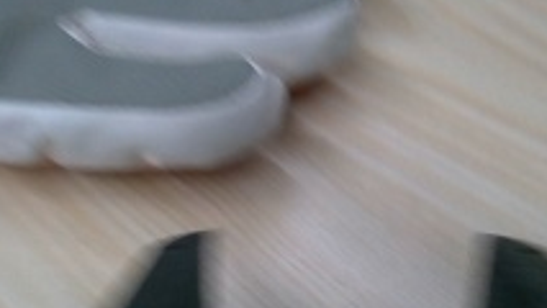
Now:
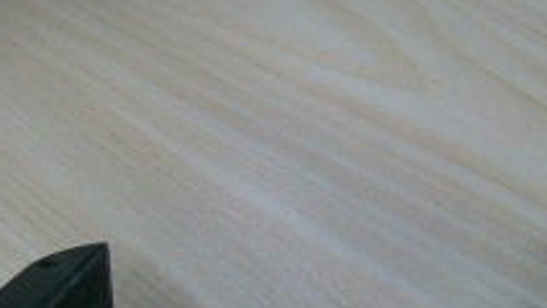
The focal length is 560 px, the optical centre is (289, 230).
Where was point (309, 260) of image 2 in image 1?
[311, 150]
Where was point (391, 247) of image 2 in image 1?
[375, 143]
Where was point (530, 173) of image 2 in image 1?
[490, 94]
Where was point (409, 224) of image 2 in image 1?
[390, 127]
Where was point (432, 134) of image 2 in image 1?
[414, 65]
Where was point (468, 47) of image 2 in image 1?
[450, 2]
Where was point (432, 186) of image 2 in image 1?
[411, 101]
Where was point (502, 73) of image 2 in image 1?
[475, 21]
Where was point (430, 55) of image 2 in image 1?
[418, 7]
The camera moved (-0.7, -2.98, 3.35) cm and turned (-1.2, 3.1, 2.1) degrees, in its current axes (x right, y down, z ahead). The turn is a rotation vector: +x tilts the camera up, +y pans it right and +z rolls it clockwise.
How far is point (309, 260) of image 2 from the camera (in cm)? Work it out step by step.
Same point in image 1: (311, 150)
Lens distortion: small
Without the rotation = (311, 150) rotated by (1.2, -3.1, -2.1) degrees = (278, 138)
Shift in y = 138 − 260 = -122 px
Pixels from centre = 138 − 230 = -92 px
Depth = (focal length × move down − pixels from centre × move ahead) ÷ shift = (560 × (-2.98) − (-92) × 3.35) ÷ (-122) = (-1668.8 − (-308.2)) ÷ (-122) = -1360.6 ÷ (-122) = 11.2 cm
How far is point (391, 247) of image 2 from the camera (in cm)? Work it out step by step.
Same point in image 1: (375, 143)
Lens distortion: small
Without the rotation = (375, 143) rotated by (1.2, -3.1, -2.1) degrees = (341, 129)
Shift in y = 129 − 247 = -118 px
Pixels from centre = 129 − 230 = -101 px
Depth = (focal length × move down − pixels from centre × move ahead) ÷ shift = (560 × (-2.98) − (-101) × 3.35) ÷ (-118) = (-1668.8 − (-338.35)) ÷ (-118) = -1330.45 ÷ (-118) = 11.3 cm
